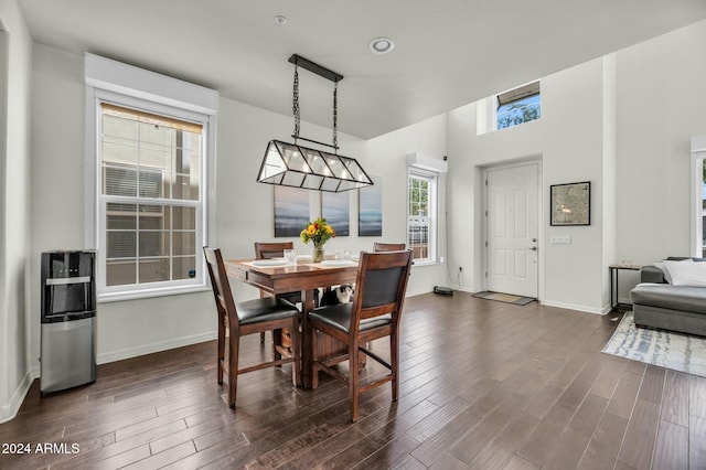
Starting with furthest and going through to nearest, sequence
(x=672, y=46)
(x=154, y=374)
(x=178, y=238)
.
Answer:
1. (x=672, y=46)
2. (x=178, y=238)
3. (x=154, y=374)

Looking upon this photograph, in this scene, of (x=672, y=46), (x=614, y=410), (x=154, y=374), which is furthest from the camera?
(x=672, y=46)

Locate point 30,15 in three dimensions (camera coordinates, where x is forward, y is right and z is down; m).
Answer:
(2.13, -2.27, -1.54)

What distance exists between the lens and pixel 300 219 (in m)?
4.00

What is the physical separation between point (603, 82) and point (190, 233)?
19.2 ft

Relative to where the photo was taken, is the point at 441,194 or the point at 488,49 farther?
the point at 441,194

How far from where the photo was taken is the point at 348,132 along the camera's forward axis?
4.51 metres

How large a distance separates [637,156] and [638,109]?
0.69 metres

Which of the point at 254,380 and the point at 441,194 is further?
the point at 441,194

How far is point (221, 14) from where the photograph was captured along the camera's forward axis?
6.93 feet

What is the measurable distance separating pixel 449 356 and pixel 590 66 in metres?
4.66

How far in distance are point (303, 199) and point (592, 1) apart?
3205 mm

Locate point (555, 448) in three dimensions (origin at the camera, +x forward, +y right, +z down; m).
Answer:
(1.62, 1.09, 1.14)

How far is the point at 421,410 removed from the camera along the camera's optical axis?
197 centimetres

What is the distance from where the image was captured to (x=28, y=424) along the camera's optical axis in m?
1.83

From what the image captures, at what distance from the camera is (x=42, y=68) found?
8.09 ft

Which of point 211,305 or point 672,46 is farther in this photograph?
point 672,46

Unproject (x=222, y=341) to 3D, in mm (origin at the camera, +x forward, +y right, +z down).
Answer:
(2324, -1003, 817)

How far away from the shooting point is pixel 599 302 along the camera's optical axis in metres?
4.29

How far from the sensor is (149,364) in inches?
104

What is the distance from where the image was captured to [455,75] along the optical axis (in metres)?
2.91

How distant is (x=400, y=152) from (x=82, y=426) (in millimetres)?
5000

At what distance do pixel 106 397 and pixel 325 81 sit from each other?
10.4 feet
